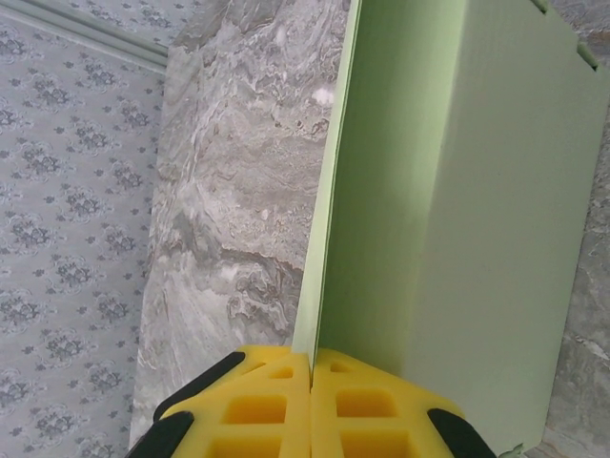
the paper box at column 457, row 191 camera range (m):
0.100
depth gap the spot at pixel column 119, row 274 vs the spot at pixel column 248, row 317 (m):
0.306
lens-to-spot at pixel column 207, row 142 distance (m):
0.465
